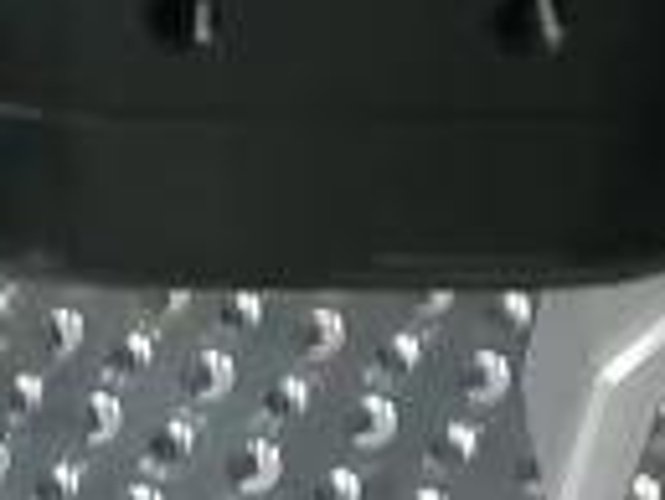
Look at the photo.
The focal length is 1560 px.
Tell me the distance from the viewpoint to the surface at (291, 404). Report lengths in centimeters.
25.7 cm
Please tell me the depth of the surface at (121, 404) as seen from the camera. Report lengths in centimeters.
25.5 cm
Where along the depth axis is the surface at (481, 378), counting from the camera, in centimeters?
25.6 cm
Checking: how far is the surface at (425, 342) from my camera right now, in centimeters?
26.1 cm
